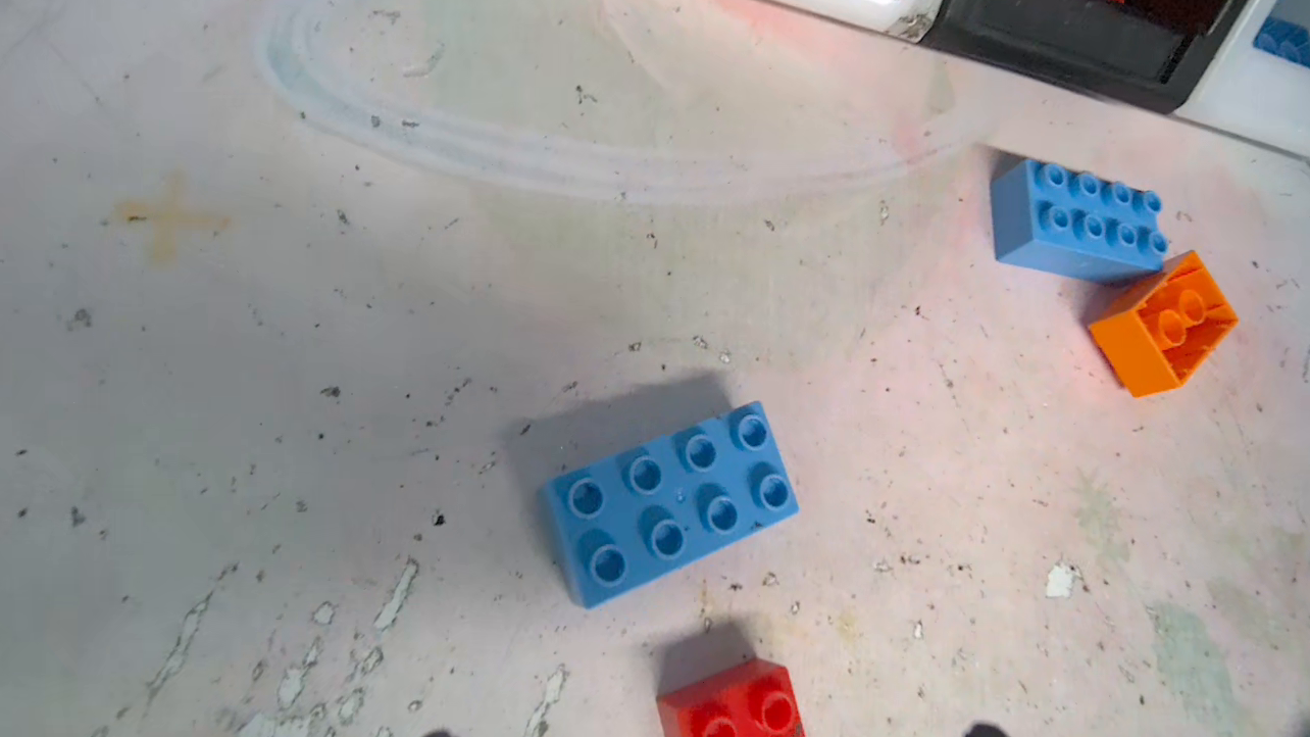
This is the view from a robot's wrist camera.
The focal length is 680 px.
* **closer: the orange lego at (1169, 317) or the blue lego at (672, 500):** the blue lego
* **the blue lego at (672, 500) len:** 2.5 inches
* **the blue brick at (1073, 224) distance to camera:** 9.9 inches
